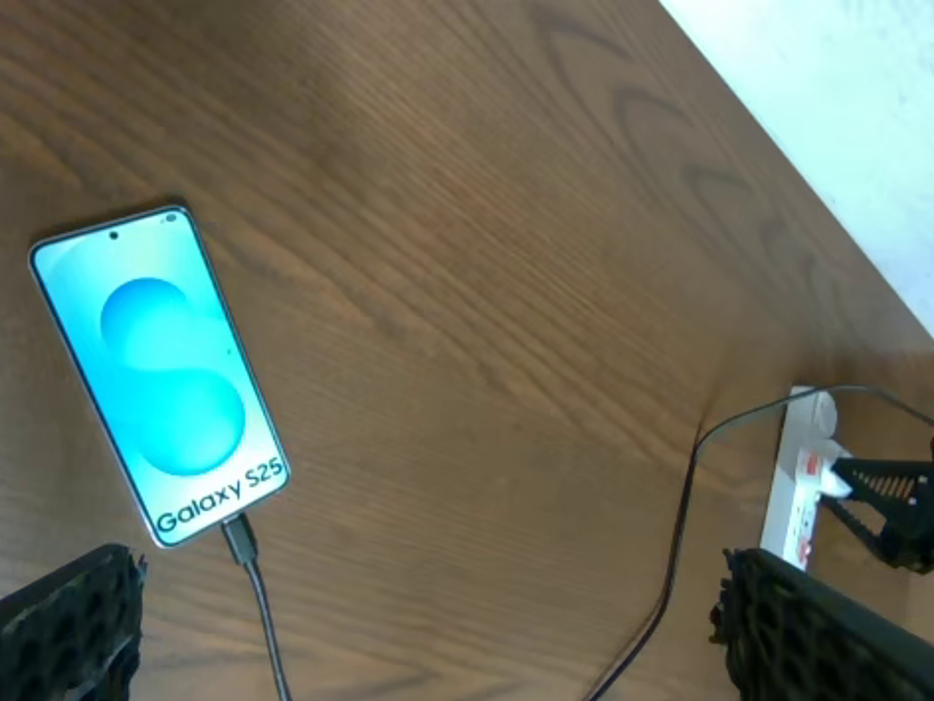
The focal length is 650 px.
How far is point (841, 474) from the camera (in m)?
0.560
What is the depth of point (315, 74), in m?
0.340
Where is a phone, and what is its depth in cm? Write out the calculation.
Position in the image: (127, 280)
Opposite edges: (103, 224), (233, 513)
Apparent size = sqrt((233 - 103)^2 + (513 - 224)^2) = 317 px
Physical size: about 14.4 cm
Distance = focal length * physical size / apparent size = 650 * 14.4 / 317 = 29.5 cm
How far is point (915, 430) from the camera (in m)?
0.895
